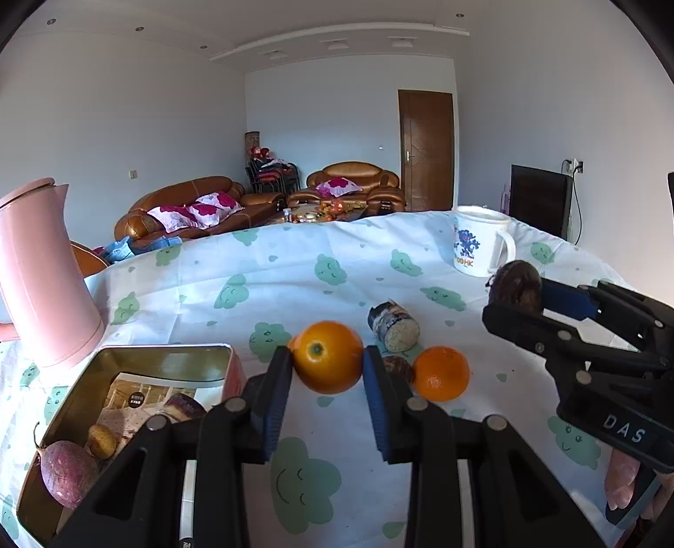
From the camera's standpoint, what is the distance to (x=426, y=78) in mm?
3255

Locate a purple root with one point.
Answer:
(67,473)

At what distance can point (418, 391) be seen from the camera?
180 mm

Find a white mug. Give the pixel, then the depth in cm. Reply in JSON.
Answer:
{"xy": [481, 242], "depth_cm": 35.3}

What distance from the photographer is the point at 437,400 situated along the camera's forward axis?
17.3 centimetres

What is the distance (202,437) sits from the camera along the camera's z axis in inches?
2.23

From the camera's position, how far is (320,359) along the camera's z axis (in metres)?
0.10

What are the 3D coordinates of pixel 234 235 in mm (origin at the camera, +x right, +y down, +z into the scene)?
(-161, -61, 400)

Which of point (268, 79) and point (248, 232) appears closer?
point (248, 232)

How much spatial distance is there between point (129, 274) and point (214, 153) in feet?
12.19

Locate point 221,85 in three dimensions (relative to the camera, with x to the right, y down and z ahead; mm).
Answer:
(-1743, -2960, 3132)

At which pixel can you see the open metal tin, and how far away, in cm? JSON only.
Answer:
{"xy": [159, 359], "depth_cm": 18.3}

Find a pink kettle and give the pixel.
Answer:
(37,271)

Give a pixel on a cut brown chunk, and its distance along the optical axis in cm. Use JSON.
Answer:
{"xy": [394, 326], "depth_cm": 22.8}

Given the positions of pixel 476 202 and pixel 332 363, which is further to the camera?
pixel 476 202

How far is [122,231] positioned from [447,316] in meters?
2.63

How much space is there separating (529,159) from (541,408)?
2471 mm

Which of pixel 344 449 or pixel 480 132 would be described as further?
pixel 480 132

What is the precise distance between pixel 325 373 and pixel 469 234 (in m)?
0.34

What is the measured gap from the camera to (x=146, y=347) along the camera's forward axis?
0.18 meters

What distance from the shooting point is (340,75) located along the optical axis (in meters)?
3.44

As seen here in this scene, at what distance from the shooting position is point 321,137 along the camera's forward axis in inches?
153.93
